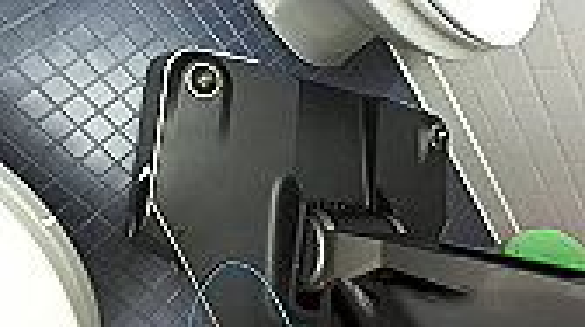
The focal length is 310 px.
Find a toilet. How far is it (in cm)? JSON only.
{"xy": [450, 29], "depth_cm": 48.6}
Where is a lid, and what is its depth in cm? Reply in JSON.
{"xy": [496, 22], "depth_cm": 50.4}
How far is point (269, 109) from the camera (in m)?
0.535
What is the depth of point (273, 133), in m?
0.532
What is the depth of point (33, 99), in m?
0.610
